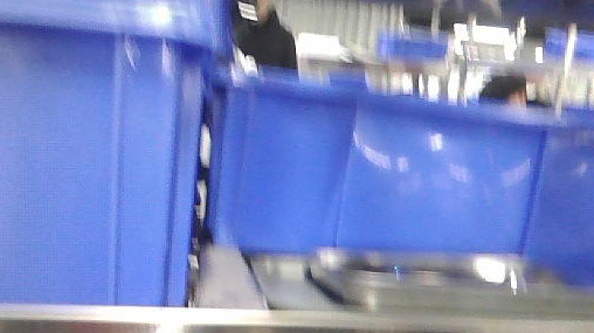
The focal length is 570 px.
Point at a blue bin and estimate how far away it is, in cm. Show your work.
Position in the image: (318, 166)
Endpoints: (422, 250), (436, 102)
Span in the image = √((436 − 422)² + (250 − 102)²) = 149 px
Actual span ≈ 15.3 cm
Distance = focal length × actual span / span in the image = 570 × 15.3 / 149 = 58.5 cm
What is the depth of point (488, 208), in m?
0.620
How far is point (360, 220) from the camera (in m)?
0.588
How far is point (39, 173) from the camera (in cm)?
29.9
